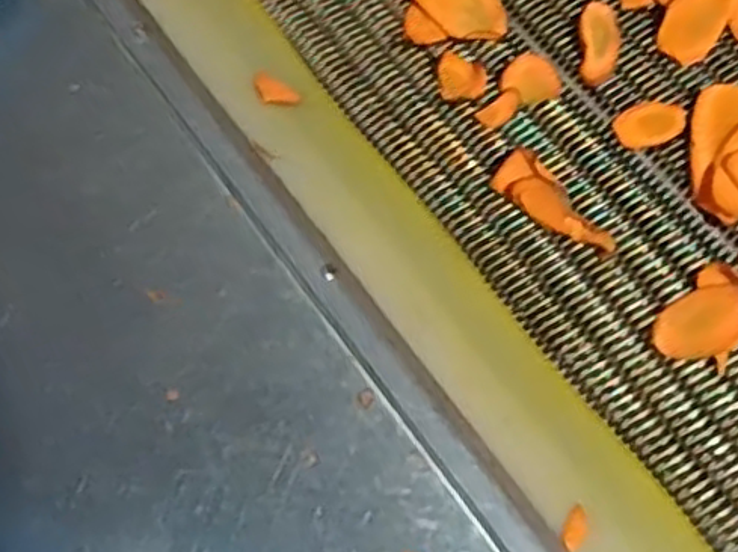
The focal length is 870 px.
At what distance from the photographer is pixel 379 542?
36.0 cm

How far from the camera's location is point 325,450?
37.4 centimetres

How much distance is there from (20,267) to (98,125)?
7.4cm

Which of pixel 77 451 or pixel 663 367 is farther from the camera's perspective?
pixel 663 367

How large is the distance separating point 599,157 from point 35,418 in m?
0.292

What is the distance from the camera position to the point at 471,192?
1.493 feet

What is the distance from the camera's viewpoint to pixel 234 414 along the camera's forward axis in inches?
15.08

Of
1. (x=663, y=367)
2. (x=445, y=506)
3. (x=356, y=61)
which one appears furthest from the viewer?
(x=356, y=61)

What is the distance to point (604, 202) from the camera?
44.4 centimetres

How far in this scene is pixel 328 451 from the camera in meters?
0.373

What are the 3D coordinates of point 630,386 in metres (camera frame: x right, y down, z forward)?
(0.128, 0.054, 0.421)

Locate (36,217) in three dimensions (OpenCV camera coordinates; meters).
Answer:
(-0.153, -0.029, 0.426)

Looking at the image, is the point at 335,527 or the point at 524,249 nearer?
the point at 335,527

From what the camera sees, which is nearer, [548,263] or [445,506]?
[445,506]

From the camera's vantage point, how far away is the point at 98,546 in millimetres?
367

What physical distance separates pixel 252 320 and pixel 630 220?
19.7 centimetres

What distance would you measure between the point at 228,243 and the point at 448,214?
114 mm

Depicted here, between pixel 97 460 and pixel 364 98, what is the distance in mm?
227

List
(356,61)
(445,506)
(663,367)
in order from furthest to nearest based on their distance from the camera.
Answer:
(356,61)
(663,367)
(445,506)

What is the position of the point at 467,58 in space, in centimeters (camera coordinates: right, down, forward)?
(5.5, -12.3, 47.6)

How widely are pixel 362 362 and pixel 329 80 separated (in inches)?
7.20

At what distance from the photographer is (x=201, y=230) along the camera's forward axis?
0.411 metres

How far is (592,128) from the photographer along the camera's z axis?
455 mm
